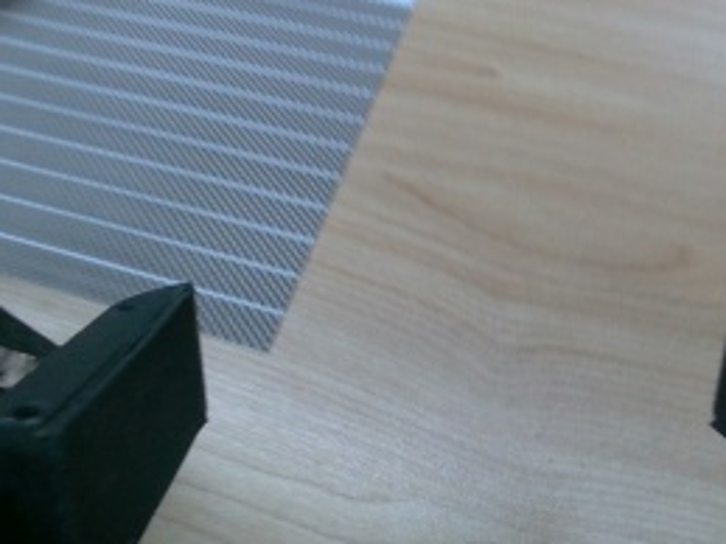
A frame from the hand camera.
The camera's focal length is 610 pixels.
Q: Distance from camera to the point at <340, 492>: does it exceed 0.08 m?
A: yes
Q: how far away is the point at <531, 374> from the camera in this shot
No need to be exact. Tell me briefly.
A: Somewhere near 0.17 m.
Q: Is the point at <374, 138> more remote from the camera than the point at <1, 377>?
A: yes
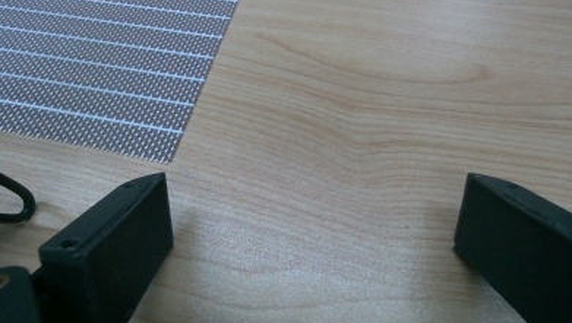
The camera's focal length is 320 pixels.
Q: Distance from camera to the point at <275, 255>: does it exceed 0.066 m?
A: yes
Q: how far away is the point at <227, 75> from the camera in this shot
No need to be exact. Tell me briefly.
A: Somewhere near 0.13 m.
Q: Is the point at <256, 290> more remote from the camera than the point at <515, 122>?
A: no
